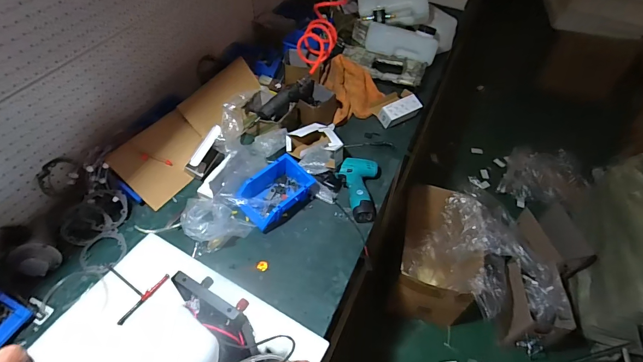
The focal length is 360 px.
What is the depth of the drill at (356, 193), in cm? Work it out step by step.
Edge pixels: (361, 158), (356, 222)
True span ~ 17.3 cm
Span in pixels = sqrt((361 - 356)**2 + (222 - 158)**2) = 64 px
Depth = focal length * true span / span in pixels = 360 * 17.3 / 64 = 97.3 cm
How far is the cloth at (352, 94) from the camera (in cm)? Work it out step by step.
Edge pixels: (341, 54), (359, 118)
True span ~ 22.7 cm
Span in pixels = sqrt((359 - 341)**2 + (118 - 54)**2) = 66 px
Depth = focal length * true span / span in pixels = 360 * 22.7 / 66 = 123.8 cm
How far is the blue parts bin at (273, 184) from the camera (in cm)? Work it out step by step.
Edge pixels: (246, 215), (302, 167)
True span ~ 19.4 cm
Span in pixels = sqrt((302 - 246)**2 + (215 - 167)**2) = 74 px
Depth = focal length * true span / span in pixels = 360 * 19.4 / 74 = 94.4 cm
